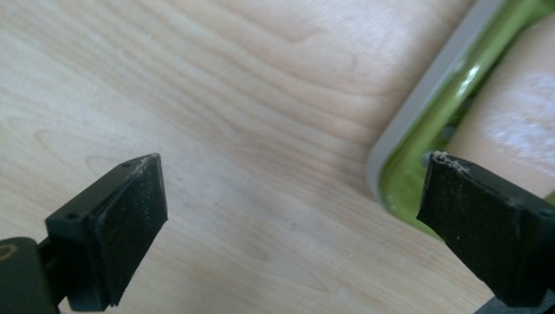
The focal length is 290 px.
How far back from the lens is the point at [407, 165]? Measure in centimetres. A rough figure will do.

13

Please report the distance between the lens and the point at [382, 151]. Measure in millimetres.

137

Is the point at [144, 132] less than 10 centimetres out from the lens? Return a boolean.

false

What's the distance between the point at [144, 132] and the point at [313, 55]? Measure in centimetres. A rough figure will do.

10

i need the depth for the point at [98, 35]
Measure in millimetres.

144

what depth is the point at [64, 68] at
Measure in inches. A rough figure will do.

6

